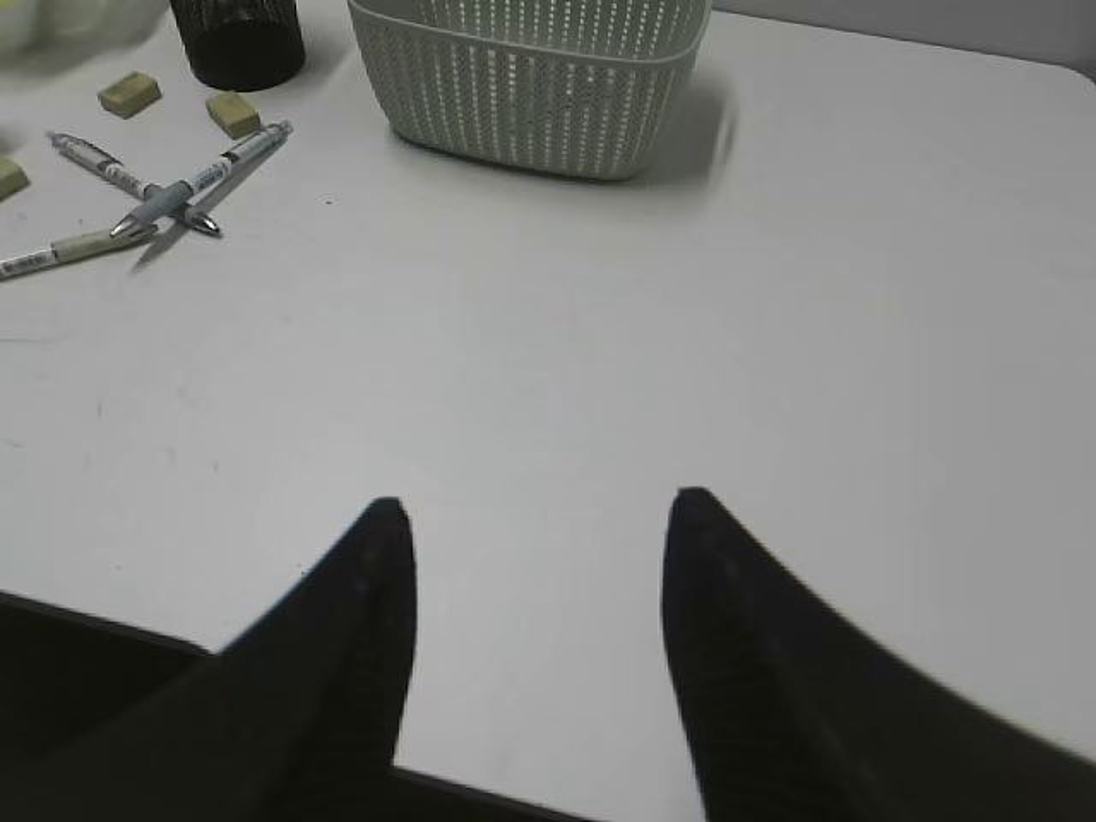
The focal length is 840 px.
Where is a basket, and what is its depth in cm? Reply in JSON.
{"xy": [533, 88], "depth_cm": 47.6}
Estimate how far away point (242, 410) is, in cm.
41.3
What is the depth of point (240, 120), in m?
0.539
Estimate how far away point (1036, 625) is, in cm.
35.9
